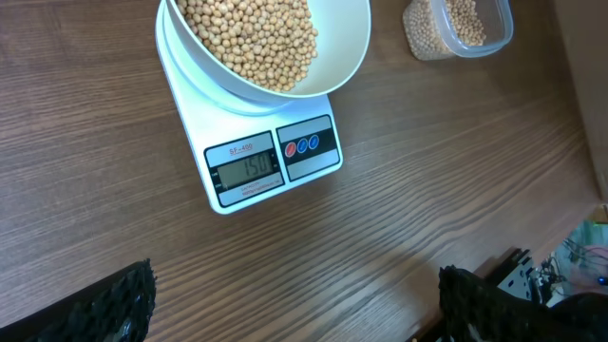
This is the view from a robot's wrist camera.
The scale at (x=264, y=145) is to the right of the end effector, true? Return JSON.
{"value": false}
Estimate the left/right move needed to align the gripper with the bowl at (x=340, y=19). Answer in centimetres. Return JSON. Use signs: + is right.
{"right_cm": 3.3}
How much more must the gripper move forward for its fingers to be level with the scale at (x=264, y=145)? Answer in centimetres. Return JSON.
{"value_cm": 20.4}
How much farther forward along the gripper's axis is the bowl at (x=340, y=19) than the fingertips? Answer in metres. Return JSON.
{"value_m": 0.248}
